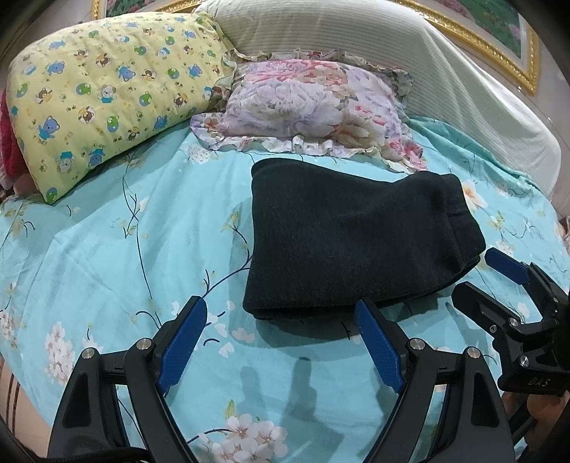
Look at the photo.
### the depth at the black pants at pixel column 348, row 238? [cm] Answer in a sentence.
Relative to the camera, the black pants at pixel column 348, row 238 sit at a depth of 15.2 cm.

### Length of the straight line joining the turquoise floral bedspread at pixel column 118, row 249 and the black pants at pixel column 348, row 238? [cm] Reply in plain English.
Straight-line distance, the turquoise floral bedspread at pixel column 118, row 249 to the black pants at pixel column 348, row 238: 23.5 cm.

### Not the pixel distance, the real one: how far is the floral ruffled pillow at pixel column 310, row 107 from pixel column 209, row 363? [cm] Answer in a sentence.
The vector from the floral ruffled pillow at pixel column 310, row 107 to pixel column 209, row 363 has a length of 40.9 cm.

### Compute the norm of the vector from pixel column 113, row 222 to pixel column 149, row 264. [cm] Answer in a sentence.
A string stretched from pixel column 113, row 222 to pixel column 149, row 264 would measure 10.3 cm.

### Is the turquoise floral bedspread at pixel column 118, row 249 located more distant from the camera compared to the floral ruffled pillow at pixel column 310, row 107?
no

### Is pixel column 113, row 222 in excess of 9 cm from the lens?
yes

### What's the camera's distance to pixel column 199, row 264? [cm] Answer in a sentence.
In this image, the depth of pixel column 199, row 264 is roughly 20.3 cm.

